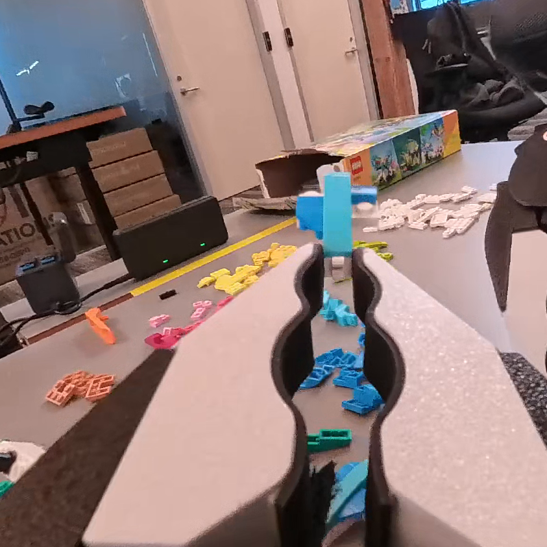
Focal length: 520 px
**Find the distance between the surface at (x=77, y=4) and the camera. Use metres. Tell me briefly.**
The range from the camera to the surface at (x=77, y=4) is 3.894m.

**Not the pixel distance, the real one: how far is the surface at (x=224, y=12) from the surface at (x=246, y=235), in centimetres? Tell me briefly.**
From the surface at (x=224, y=12) to the surface at (x=246, y=235) it is 436.4cm.

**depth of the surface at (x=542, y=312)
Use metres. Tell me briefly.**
In camera coordinates, the surface at (x=542, y=312) has a depth of 0.217m.

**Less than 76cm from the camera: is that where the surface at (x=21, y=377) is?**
Yes

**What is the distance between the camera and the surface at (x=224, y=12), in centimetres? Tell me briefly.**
The distance between the lens and the surface at (x=224, y=12) is 449.1cm.

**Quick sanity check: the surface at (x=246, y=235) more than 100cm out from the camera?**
No

